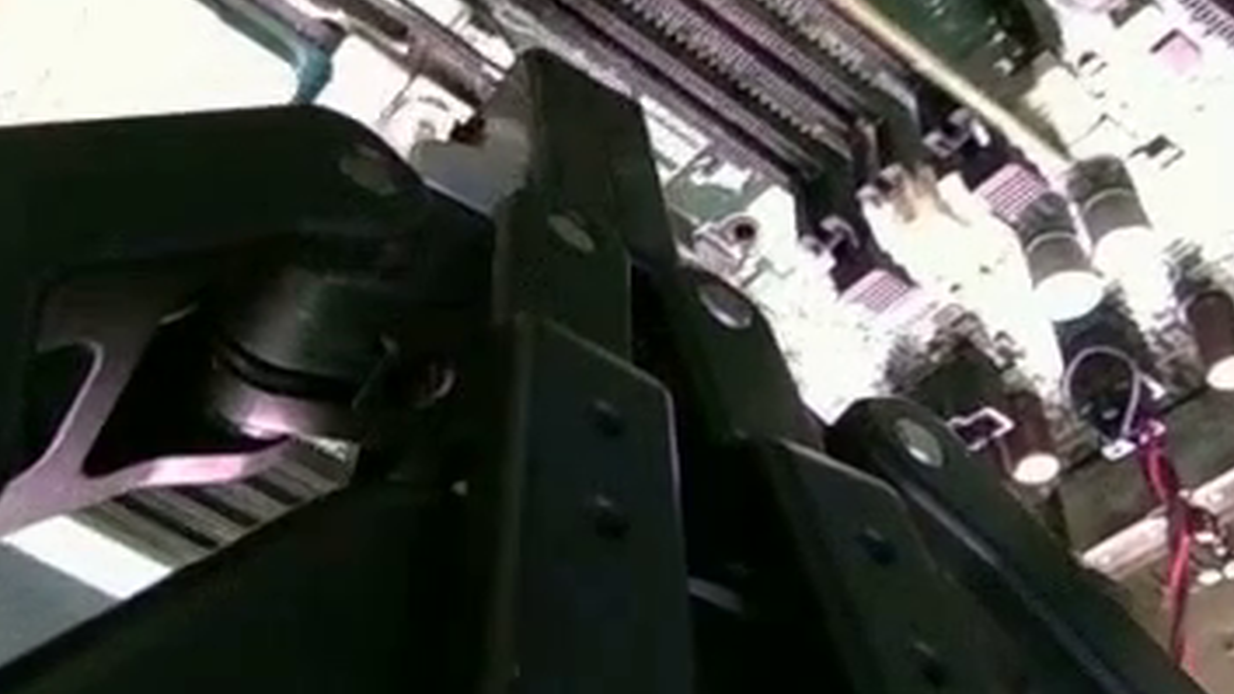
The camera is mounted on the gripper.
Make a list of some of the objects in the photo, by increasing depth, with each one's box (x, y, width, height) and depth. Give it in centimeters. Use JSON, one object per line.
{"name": "black cylindrical capacitor", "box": [1077, 164, 77, 101], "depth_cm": 17.2}
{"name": "red wire", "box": [1140, 429, 56, 241], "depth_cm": 17.3}
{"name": "black cylindrical capacitor", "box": [1021, 213, 88, 111], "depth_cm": 17.5}
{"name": "black cylindrical capacitor", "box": [1004, 391, 56, 97], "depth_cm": 19.1}

